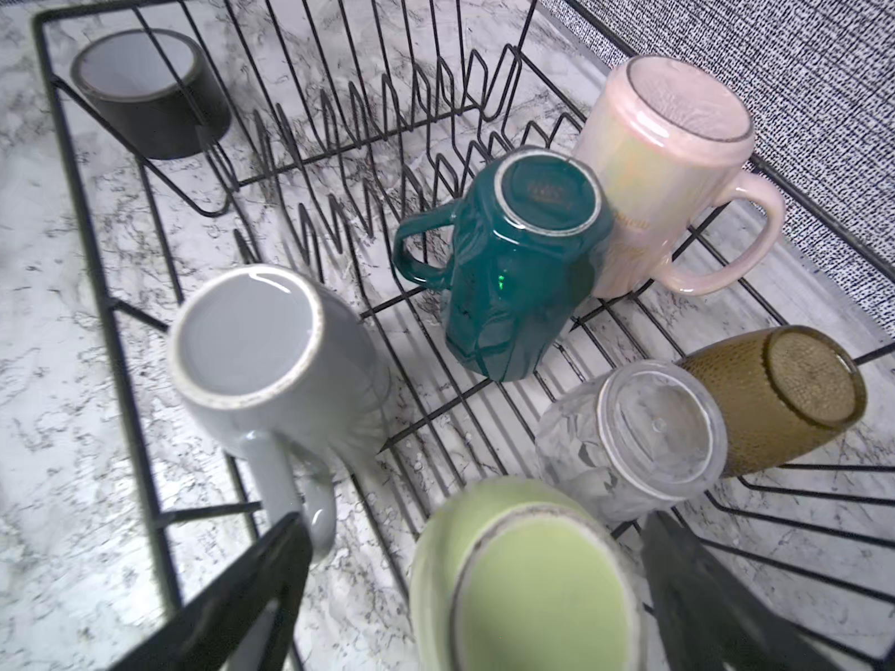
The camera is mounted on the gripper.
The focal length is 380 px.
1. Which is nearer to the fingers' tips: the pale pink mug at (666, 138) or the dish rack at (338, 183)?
pale pink mug
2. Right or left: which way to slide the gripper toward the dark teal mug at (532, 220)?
right
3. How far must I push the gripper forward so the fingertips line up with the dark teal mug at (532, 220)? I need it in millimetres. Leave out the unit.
91
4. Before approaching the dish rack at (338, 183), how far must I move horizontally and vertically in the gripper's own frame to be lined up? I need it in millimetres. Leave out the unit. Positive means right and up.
[-127, +44]
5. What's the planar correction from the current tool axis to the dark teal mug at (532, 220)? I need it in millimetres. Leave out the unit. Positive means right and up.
[+21, +56]
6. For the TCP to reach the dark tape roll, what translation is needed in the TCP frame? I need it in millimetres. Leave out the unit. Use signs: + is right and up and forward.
[-288, +121, +288]
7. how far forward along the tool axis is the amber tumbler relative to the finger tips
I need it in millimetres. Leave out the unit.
83
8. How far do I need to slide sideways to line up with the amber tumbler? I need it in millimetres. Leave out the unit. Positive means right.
+141
